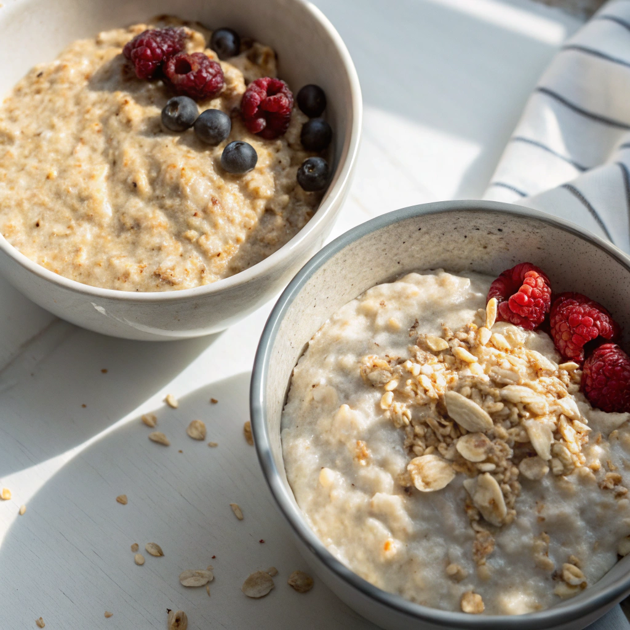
[request] What's the grasp width for the blueberry at (213, 127) in inches?
[reply] 0.5 in, roughly.
[request] From this photo, how wide is the raspberry at (579, 324) in inches?
[reply] About 0.8 in.
[request] The blueberry at (213, 127) is how far from the raspberry at (579, 324) in inches?
[reply] Close to 5.2 in.
[request] Guess how far the raspberry at (579, 324) is from the lens. Measure in inches.
[reply] The camera is 11.6 in from the raspberry at (579, 324).
